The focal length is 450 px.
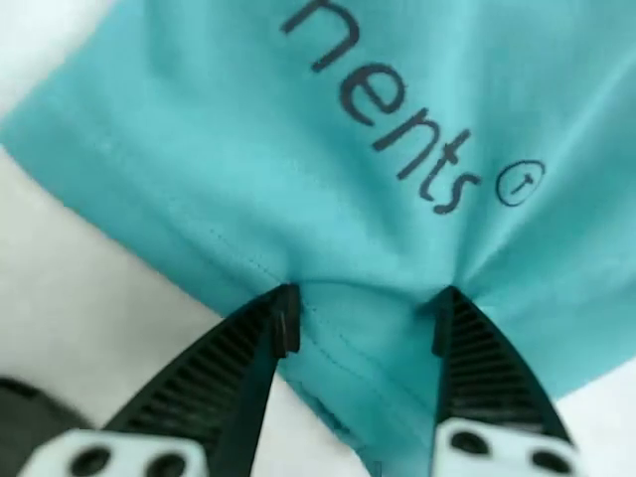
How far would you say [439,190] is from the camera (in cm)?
11.0

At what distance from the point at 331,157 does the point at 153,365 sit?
0.263 feet

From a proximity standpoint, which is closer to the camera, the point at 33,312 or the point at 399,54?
the point at 399,54

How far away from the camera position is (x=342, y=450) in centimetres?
15.0

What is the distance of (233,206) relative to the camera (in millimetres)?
109

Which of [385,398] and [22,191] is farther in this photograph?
[385,398]

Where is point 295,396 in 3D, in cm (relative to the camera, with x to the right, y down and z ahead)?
(-0.7, 4.8, 13.9)

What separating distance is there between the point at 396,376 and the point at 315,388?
0.025m

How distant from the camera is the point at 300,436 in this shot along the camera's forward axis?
5.75 inches

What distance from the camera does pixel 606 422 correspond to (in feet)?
0.494

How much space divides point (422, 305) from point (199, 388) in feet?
0.215

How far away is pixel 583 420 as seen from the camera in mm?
149

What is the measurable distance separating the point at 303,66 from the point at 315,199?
0.031m

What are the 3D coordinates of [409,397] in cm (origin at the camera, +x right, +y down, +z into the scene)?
(2.8, 4.8, 13.7)

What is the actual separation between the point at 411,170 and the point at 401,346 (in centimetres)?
5.4

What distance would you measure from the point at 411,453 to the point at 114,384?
94 mm

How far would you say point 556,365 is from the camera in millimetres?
134

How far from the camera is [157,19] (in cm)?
9.1

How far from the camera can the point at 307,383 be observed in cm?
13.5

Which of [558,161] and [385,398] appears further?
[385,398]

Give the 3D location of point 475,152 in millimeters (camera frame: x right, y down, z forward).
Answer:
(38, -21, 108)
